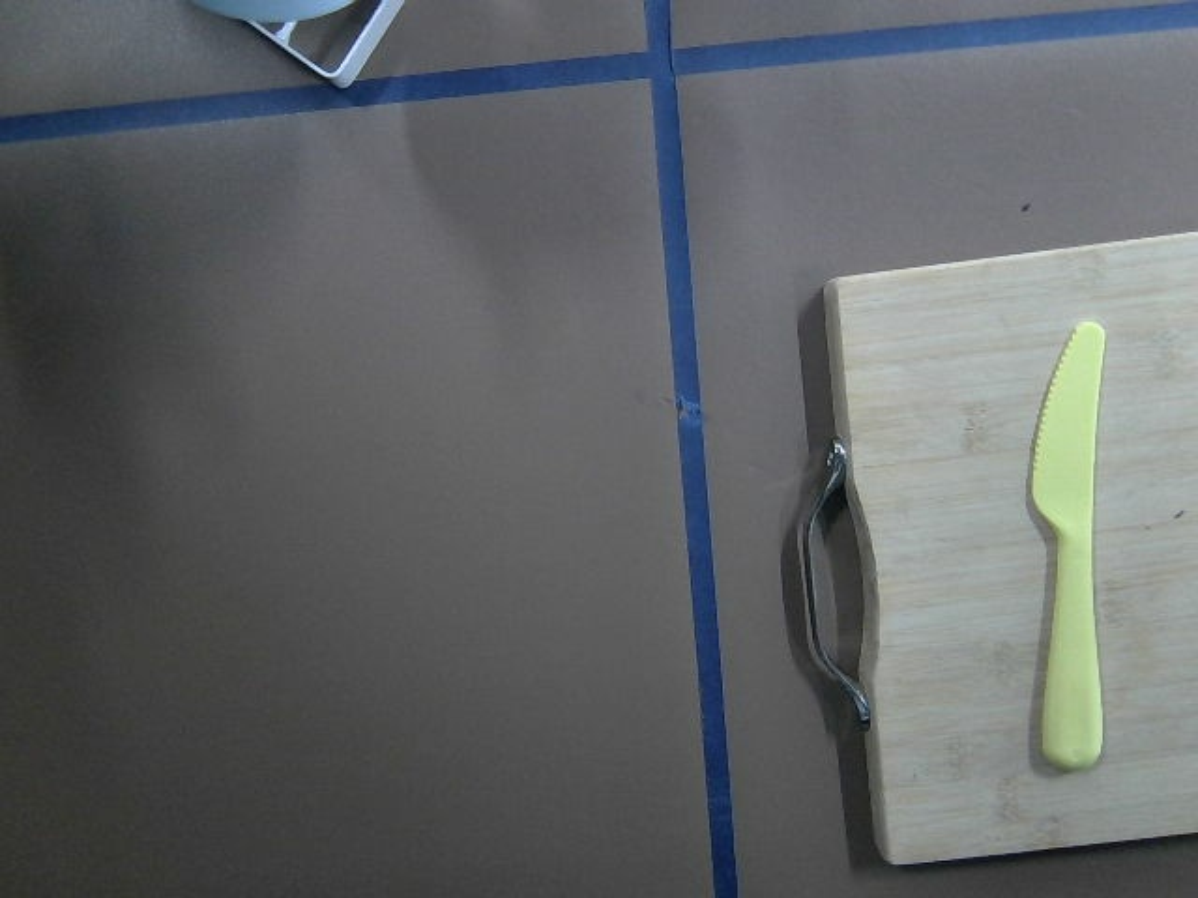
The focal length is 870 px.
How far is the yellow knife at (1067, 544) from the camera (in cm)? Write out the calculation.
Real span ~ 16.6 cm
Endpoints: (1066, 769), (1068, 339)
Span in the image = sqrt((1068 - 1066)**2 + (769 - 339)**2) = 430 px
Distance = focal length * real span / span in the image = 870 * 16.6 / 430 = 33.6 cm
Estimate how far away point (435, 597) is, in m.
0.35
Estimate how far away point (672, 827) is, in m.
0.36
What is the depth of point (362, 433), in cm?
34.3
